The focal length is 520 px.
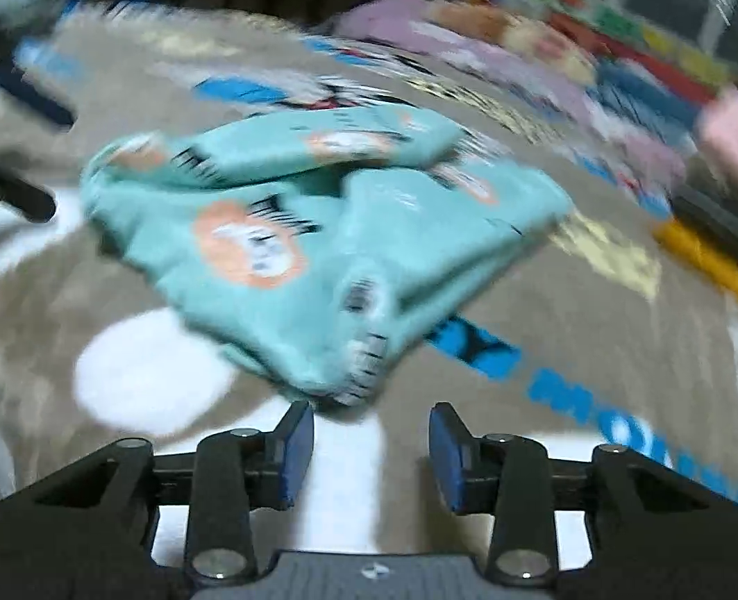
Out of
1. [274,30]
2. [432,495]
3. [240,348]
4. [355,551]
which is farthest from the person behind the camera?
[274,30]

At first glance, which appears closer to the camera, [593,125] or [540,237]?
[540,237]

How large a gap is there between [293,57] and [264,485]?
0.738 meters

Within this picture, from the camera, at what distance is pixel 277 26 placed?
39.52 inches

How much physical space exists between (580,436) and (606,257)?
250 mm

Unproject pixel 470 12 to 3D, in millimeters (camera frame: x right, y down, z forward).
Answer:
(315, -890, 1412)

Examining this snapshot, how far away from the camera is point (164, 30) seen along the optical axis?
654 mm

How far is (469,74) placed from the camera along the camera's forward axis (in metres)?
1.298

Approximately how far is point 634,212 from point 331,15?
166.8 centimetres

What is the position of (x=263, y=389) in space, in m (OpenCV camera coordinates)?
(-0.037, 0.032, 0.179)

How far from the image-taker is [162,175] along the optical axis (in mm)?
244

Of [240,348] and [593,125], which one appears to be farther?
[593,125]

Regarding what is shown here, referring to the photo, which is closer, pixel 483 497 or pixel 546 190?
pixel 483 497

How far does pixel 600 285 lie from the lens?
0.353 metres

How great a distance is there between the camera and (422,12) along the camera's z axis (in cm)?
147.9

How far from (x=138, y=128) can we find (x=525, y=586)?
35.3 cm

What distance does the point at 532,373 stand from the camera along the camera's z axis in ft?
0.765

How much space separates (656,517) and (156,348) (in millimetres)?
169

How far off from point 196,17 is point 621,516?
103.4 cm

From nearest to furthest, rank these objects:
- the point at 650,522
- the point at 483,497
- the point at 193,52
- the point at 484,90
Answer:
the point at 650,522 < the point at 483,497 < the point at 193,52 < the point at 484,90

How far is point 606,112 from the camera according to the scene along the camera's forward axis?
120.1 cm

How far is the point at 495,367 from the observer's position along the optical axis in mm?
230

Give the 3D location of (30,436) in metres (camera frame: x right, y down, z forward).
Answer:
(-0.109, 0.044, 0.137)
